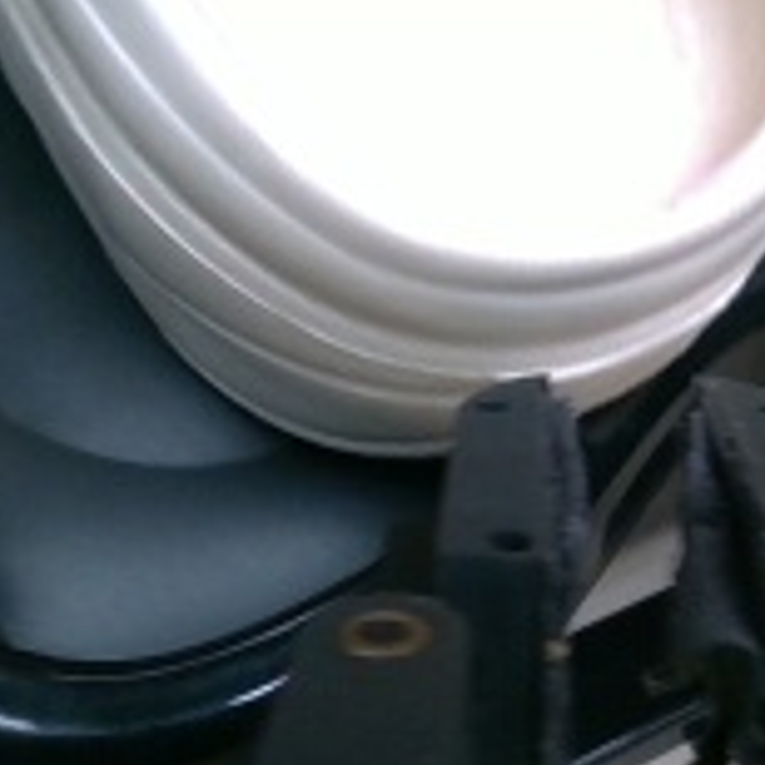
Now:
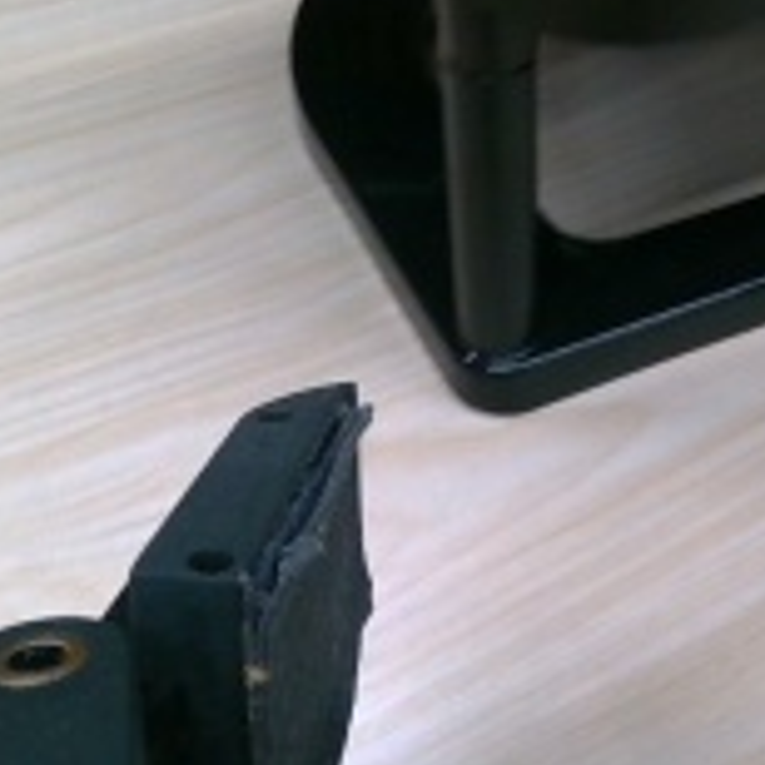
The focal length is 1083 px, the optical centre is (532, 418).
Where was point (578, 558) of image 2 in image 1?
out of view
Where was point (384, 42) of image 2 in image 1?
hidden
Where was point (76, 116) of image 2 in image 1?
out of view
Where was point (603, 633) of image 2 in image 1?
out of view
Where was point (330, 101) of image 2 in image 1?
out of view
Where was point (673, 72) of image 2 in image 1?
hidden
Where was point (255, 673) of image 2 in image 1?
on the gripper
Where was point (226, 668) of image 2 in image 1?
on the gripper
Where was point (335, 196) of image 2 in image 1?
out of view
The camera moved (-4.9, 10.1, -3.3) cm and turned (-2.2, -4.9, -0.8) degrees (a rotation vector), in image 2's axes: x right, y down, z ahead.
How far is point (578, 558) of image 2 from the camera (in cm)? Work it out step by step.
Match in image 1: out of view, so can't triangulate
Depth ≈ 20.7 cm
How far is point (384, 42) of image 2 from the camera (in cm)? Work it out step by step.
Match in image 1: hidden, so can't triangulate
Depth ≈ 30.7 cm
